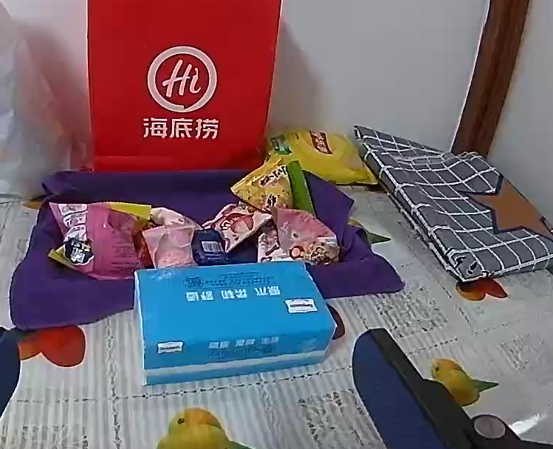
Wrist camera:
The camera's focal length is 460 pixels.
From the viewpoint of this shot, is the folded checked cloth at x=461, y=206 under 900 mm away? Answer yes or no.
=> yes
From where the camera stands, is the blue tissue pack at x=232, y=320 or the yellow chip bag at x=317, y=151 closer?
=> blue tissue pack
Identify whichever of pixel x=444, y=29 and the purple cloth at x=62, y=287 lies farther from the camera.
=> pixel x=444, y=29
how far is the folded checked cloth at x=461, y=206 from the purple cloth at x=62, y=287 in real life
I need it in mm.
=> 557
